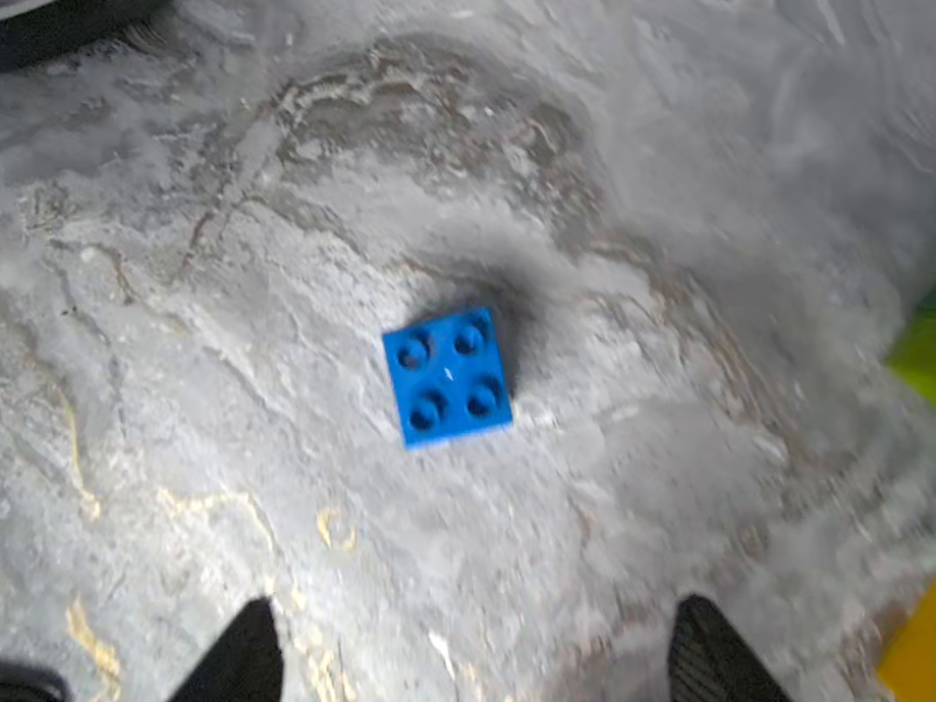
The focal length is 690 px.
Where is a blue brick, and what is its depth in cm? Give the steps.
Location: (444, 357)
Edge pixels: (393, 388), (501, 364)
Span in pixels = sqrt((501 - 393)^2 + (388 - 364)^2) = 111 px
Real span: about 3.1 cm
Distance = focal length * real span / span in pixels = 690 * 3.1 / 111 = 19.3 cm
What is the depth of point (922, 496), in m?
0.219
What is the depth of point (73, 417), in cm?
23.7
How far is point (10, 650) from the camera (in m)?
0.234
